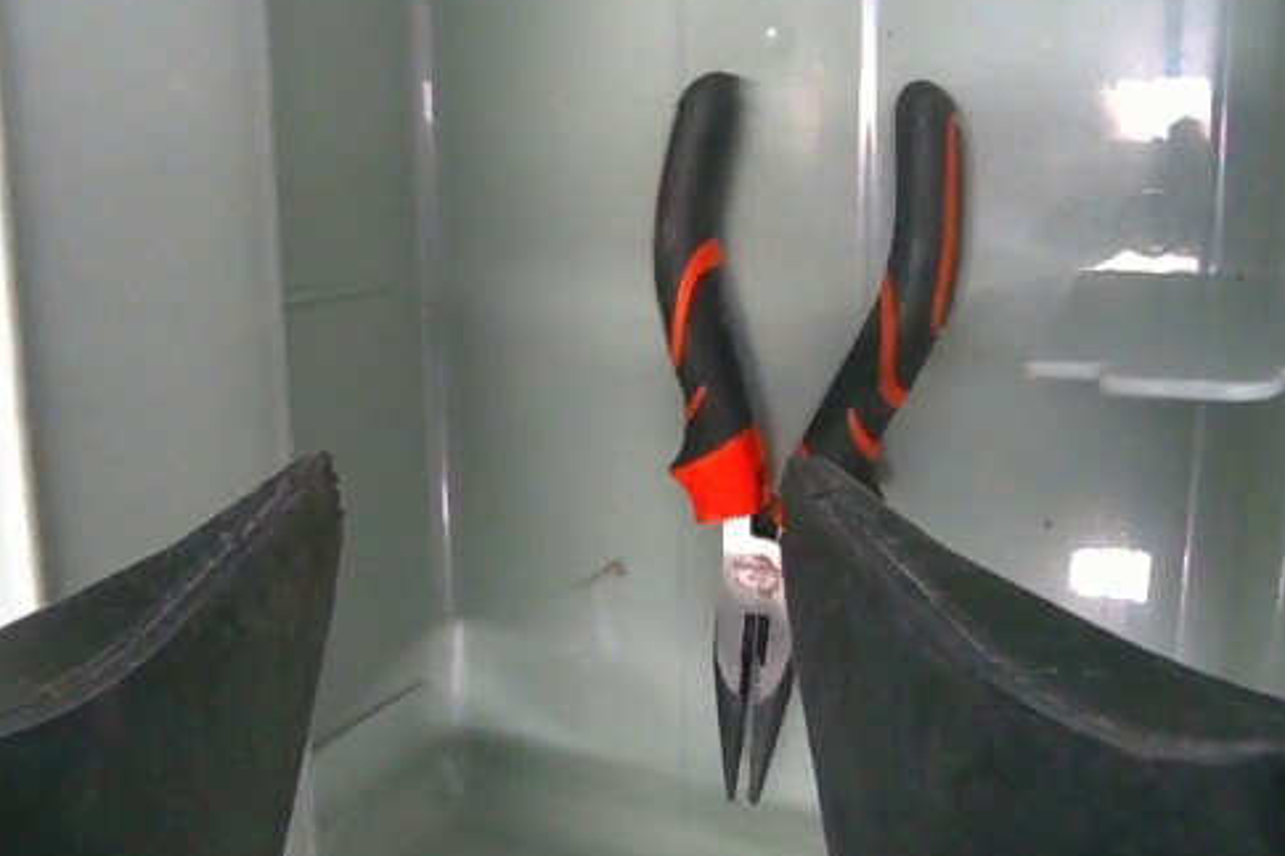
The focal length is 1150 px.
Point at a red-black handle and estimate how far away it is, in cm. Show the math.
Position in the image: (721, 475)
Edge pixels: (690, 85), (722, 521)
Span in the image = √((722 - 690)² + (521 - 85)²) = 437 px
True span ≈ 9.4 cm
Distance = focal length × true span / span in the image = 1150 × 9.4 / 437 = 24.7 cm
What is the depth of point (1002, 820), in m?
0.072
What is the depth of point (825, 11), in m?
0.241
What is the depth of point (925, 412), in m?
0.243
